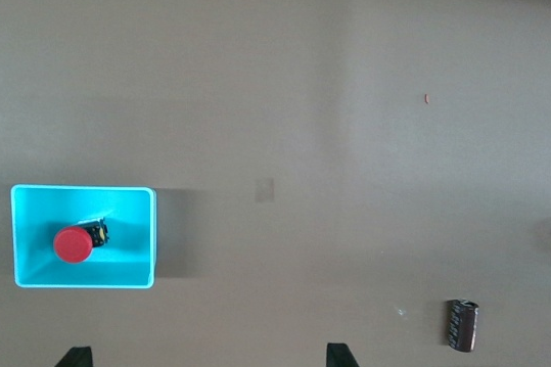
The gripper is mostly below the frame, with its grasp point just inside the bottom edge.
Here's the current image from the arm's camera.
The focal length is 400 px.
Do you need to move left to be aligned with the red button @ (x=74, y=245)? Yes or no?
Yes

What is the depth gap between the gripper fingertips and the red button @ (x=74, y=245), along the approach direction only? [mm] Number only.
246

